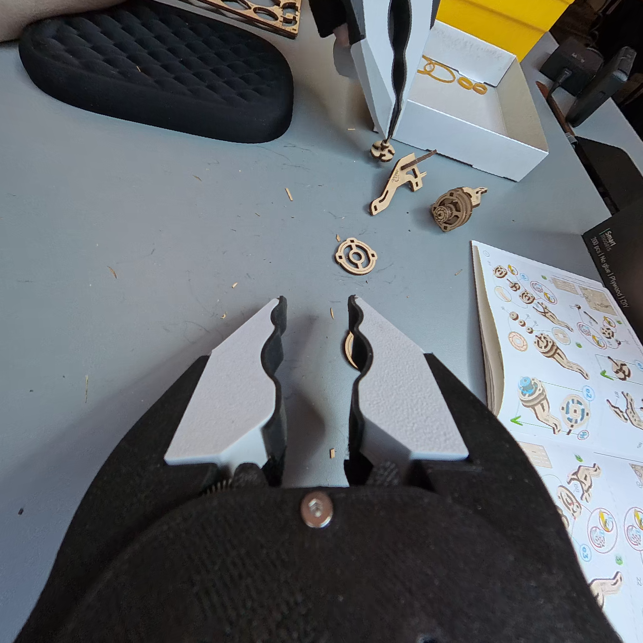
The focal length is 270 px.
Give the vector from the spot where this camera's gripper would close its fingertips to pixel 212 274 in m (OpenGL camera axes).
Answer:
(-0.066, 0.016, -0.013)

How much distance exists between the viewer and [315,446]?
0.144 metres

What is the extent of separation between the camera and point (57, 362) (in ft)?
0.426

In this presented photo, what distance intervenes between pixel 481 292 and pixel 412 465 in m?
0.190

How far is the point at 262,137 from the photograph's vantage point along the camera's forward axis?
215 mm

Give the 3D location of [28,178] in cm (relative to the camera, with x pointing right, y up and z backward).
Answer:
(-17.4, 8.5, -16.0)

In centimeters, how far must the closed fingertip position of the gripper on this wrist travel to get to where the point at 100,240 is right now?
13.1

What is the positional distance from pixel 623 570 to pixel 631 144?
561 millimetres

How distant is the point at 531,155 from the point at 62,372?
0.397 m

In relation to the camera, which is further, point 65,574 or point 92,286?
point 92,286

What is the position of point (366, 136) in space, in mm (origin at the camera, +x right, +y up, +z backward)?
(43, 174, -255)

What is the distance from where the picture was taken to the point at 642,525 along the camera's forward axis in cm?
16.3

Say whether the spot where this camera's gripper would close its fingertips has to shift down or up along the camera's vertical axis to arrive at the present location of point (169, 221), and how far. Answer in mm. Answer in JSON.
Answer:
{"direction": "up", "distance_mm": 51}

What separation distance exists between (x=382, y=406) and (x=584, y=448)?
0.200 m

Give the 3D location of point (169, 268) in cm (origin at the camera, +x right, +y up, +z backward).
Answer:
(-9.0, 3.2, -16.1)

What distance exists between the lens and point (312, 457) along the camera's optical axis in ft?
0.465

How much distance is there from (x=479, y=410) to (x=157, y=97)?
0.860 ft

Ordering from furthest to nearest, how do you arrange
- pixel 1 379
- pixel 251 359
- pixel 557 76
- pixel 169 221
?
pixel 557 76, pixel 169 221, pixel 1 379, pixel 251 359

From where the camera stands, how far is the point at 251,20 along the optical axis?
10.78 inches

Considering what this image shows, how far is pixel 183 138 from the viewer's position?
200mm

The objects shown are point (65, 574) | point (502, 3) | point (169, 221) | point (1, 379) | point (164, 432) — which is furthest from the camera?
point (502, 3)

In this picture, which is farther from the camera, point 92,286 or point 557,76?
point 557,76

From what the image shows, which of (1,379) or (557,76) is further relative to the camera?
(557,76)

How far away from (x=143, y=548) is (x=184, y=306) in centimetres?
12.8

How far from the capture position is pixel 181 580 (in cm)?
4.2

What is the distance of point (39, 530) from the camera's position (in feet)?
0.351

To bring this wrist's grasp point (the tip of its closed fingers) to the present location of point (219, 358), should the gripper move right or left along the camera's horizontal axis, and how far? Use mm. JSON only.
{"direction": "left", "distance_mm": 33}
